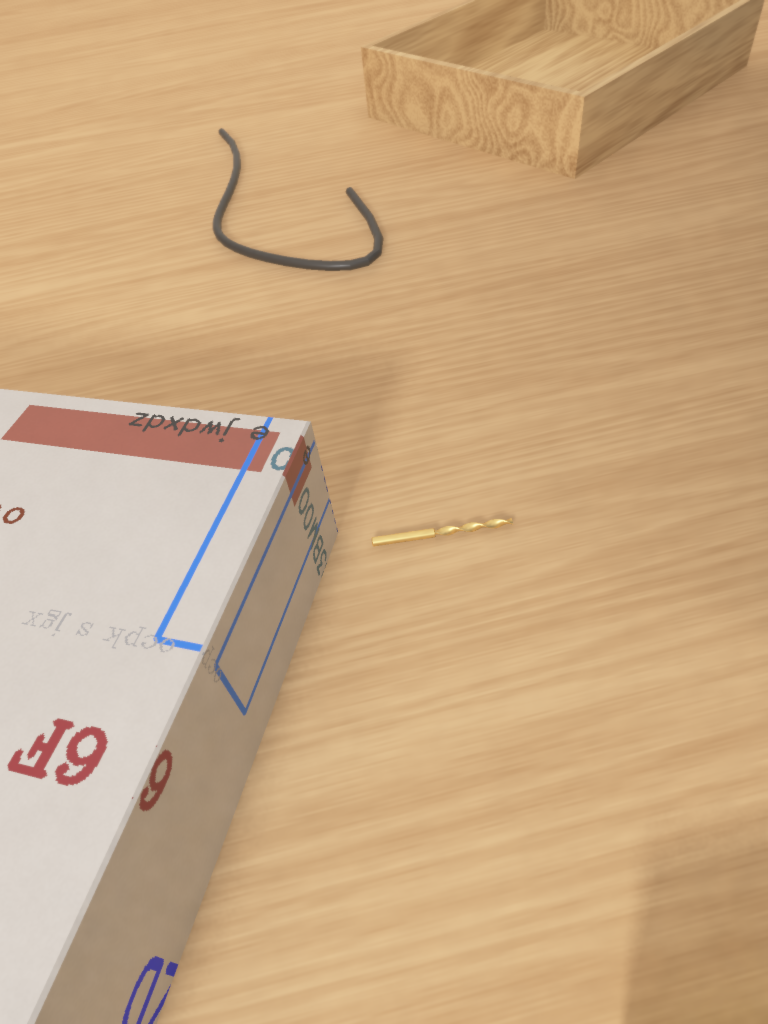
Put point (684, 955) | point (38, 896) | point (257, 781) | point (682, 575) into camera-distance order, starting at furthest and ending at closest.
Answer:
point (682, 575)
point (257, 781)
point (684, 955)
point (38, 896)

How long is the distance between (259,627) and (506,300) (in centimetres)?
21.0

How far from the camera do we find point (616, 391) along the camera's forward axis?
270mm

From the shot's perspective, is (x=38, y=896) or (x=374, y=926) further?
(x=374, y=926)

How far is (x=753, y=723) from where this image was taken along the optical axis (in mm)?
182

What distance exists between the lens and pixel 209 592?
16.1 centimetres

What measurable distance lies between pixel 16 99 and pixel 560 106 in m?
0.476

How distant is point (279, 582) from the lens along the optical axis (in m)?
0.190

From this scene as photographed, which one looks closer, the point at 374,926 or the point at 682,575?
the point at 374,926

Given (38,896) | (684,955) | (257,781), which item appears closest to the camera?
(38,896)

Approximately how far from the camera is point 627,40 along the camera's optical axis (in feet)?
1.653

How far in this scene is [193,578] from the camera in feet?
0.538

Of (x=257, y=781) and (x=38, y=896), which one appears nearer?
(x=38, y=896)

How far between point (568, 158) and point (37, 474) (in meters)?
0.335

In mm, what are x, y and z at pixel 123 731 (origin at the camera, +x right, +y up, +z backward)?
(-54, -46, -140)

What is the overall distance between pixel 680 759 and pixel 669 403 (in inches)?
5.54

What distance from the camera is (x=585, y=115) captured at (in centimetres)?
36.2

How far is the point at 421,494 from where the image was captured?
0.246 meters

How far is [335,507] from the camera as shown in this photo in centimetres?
24.6

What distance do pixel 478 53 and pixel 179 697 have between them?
54.1cm

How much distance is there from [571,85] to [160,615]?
18.81 inches

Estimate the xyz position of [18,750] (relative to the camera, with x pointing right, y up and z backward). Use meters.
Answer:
(-0.076, -0.049, -0.140)

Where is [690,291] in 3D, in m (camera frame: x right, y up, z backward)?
(0.139, 0.100, -0.307)
